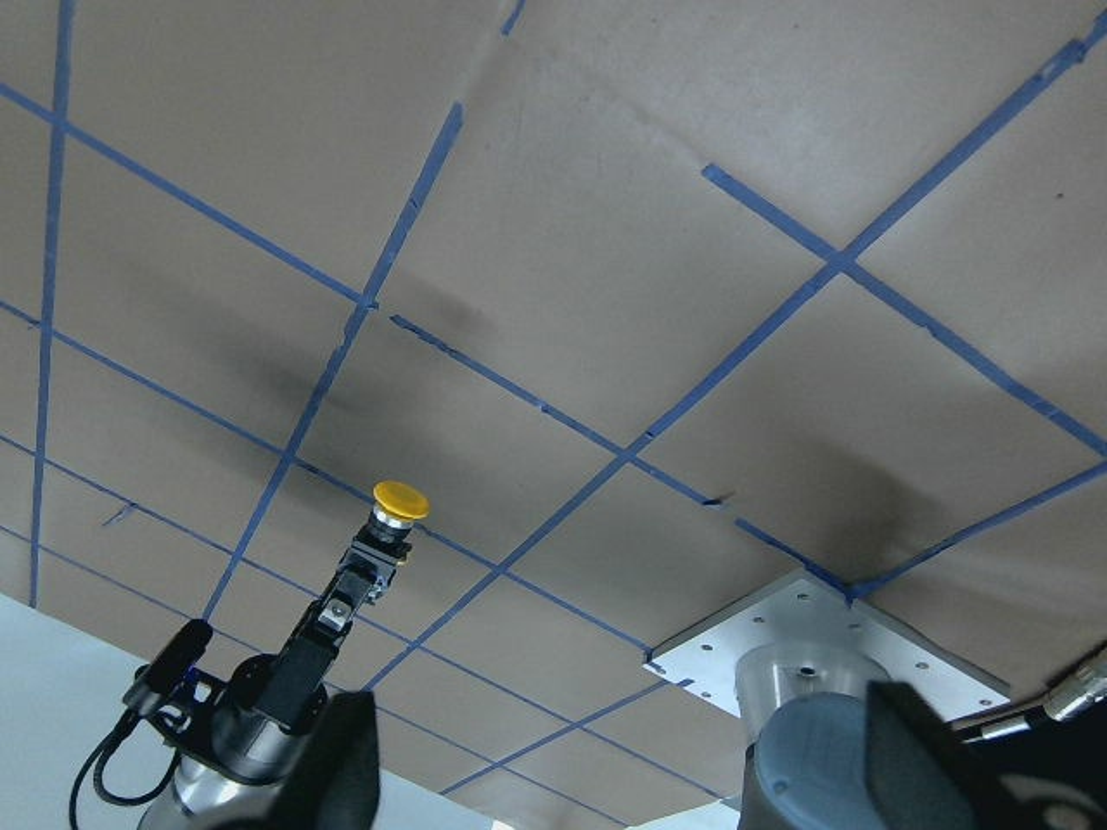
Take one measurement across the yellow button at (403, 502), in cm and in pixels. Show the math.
Actual size: about 4.4 cm
Edges: (374, 488), (428, 515)
Size in the image = sqrt((428 - 374)^2 + (515 - 488)^2) = 60 px
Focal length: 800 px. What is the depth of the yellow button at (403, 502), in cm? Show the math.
Distance = focal length * actual size / size in the image = 800 * 4.4 / 60 = 58.7 cm
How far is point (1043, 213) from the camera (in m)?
0.44
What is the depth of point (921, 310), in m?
0.50
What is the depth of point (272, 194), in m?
0.56
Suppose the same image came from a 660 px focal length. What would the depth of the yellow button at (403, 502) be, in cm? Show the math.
Distance = focal length * actual size / size in the image = 660 * 4.4 / 60 = 48.4 cm
